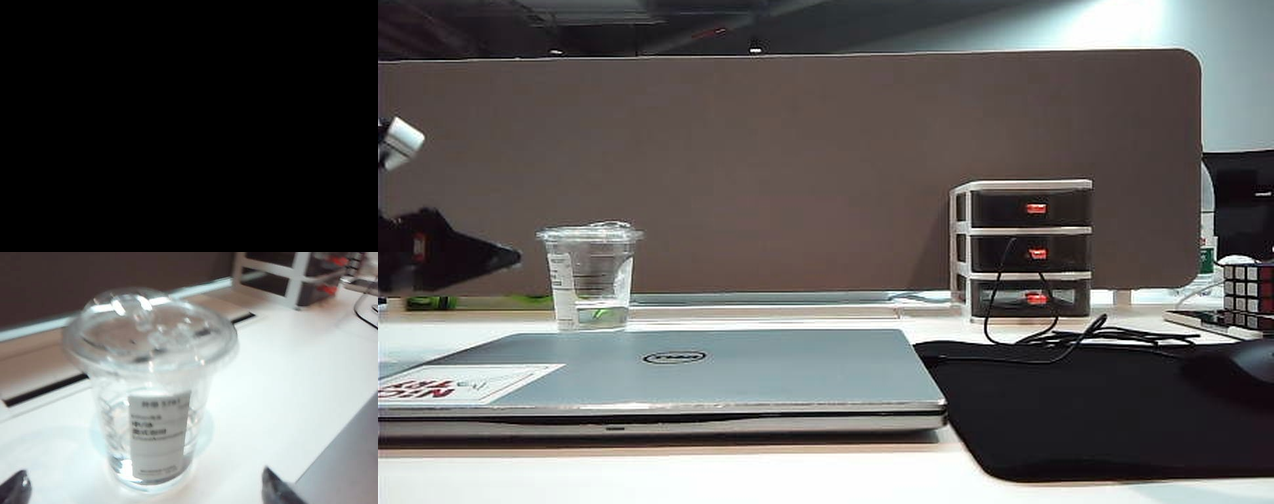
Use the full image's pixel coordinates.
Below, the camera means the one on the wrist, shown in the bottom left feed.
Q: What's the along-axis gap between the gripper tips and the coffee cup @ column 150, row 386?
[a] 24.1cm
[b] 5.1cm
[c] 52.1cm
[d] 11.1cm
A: b
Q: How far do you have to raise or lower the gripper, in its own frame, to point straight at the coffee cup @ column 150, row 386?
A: 0.1cm up
